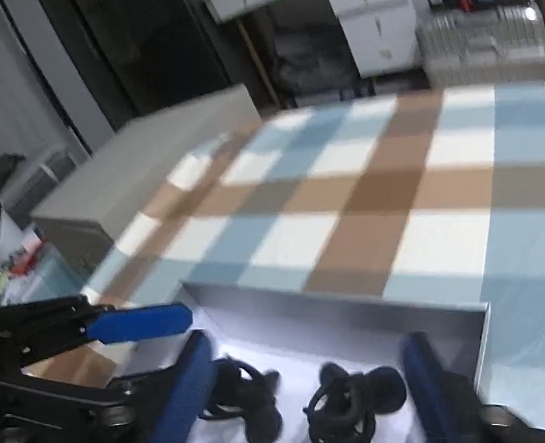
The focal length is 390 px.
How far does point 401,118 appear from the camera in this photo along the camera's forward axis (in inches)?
16.58

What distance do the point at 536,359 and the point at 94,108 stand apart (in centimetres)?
316.7

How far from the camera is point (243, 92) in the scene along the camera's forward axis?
65.6cm

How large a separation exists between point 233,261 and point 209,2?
1800 millimetres

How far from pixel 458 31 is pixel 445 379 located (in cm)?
135.1

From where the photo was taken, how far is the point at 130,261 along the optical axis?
1.426ft

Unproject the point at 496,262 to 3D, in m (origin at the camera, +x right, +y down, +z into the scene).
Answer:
(0.142, 0.026, 0.215)

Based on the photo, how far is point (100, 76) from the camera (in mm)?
2471

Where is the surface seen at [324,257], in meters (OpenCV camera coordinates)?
(0.040, 0.028, 0.295)

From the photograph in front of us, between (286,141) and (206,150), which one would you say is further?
(206,150)

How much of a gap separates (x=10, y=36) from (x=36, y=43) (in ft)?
1.187

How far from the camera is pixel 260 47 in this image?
6.628ft

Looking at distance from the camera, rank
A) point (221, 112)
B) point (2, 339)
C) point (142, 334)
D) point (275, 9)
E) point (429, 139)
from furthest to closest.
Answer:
point (275, 9), point (221, 112), point (429, 139), point (142, 334), point (2, 339)

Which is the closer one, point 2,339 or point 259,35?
point 2,339

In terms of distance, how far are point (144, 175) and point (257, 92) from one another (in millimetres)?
1711

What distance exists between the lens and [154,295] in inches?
14.10

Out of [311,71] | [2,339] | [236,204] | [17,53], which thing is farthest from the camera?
[17,53]

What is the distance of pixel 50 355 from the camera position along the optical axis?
166 mm

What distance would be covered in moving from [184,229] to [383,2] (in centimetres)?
140.8

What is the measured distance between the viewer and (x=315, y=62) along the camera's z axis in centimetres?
181.7

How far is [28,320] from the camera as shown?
6.75 inches

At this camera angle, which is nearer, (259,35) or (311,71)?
(311,71)

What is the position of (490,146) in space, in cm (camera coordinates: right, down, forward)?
(19.8, -7.1, 30.9)
